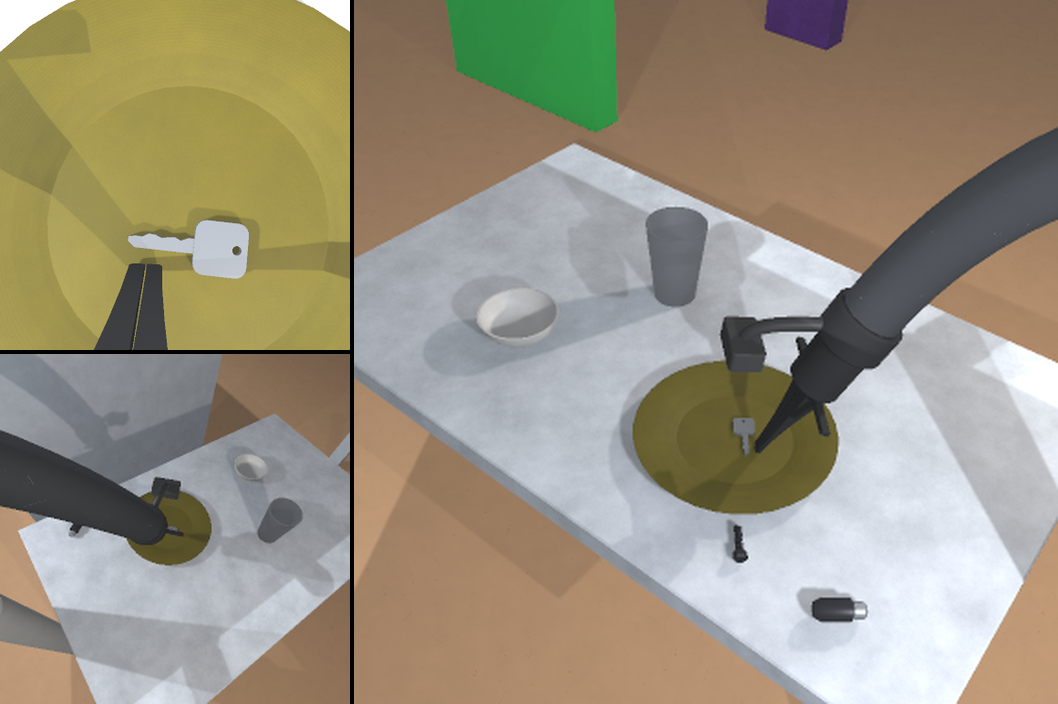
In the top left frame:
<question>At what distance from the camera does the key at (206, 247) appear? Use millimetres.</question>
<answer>I'd estimate 125 millimetres.</answer>
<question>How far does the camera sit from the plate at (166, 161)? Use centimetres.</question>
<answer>Roughly 13.3 centimetres.</answer>
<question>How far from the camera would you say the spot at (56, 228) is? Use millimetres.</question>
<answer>Roughly 128 millimetres from the viewpoint.</answer>
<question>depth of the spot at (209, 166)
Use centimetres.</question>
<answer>It's about 13.3 centimetres away.</answer>
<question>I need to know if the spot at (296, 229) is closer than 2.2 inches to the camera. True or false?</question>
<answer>false</answer>
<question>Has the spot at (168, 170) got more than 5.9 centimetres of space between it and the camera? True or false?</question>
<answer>true</answer>
